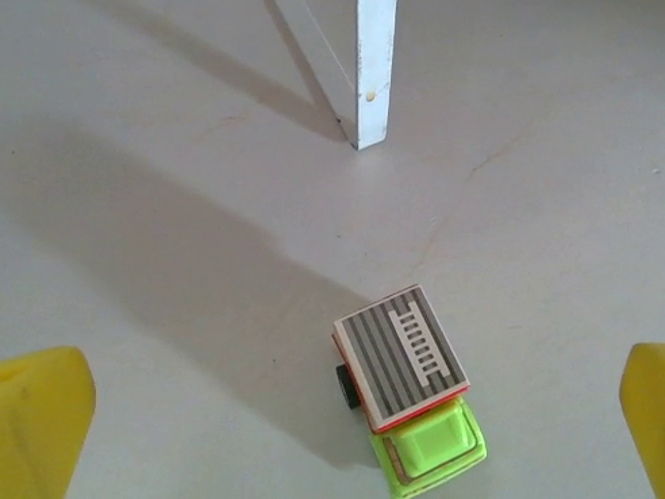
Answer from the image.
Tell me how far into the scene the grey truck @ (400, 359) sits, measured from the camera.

5.3 in

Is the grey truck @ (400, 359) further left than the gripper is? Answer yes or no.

no

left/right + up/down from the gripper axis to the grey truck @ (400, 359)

right by 0.5 in; down by 1.1 in

